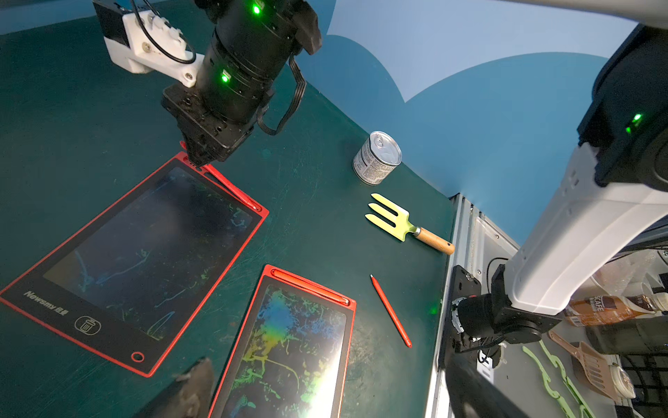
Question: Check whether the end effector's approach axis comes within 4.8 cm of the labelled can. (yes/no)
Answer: No

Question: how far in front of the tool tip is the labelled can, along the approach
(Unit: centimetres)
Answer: 35.4 cm

